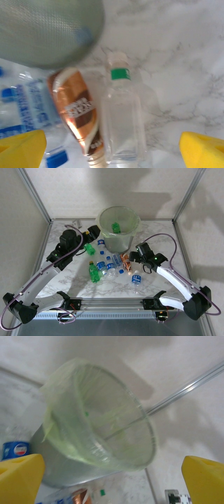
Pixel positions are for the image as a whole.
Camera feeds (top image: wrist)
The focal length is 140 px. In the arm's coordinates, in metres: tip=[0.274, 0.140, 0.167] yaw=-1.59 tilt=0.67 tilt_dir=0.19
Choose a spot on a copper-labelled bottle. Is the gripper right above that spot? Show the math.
Copper-labelled bottle: at (79, 109)
Spot straight below the gripper: (126, 126)
Gap right in the image: about -0.065 m
Gap up in the image: about 0.025 m
Image right, in the arm's axes = (cos(yaw), sin(yaw)) = (cos(-1.59), sin(-1.59)) = (-0.019, -1.000)
Image up, in the arm's axes = (-sin(yaw), cos(yaw)) = (1.000, -0.019)
Move = gap right * image right + gap up * image up = -0.065 * (-0.019, -1.000) + 0.025 * (1.000, -0.019) = (0.026, 0.065) m
New position = tip + move = (0.274, 0.140) + (0.026, 0.065) = (0.300, 0.205) m
Length of the move = sqrt(0.026^2 + 0.065^2) = 0.070 m
Lined up (within 0.02 m)? 0.070 >= 0.02, so no
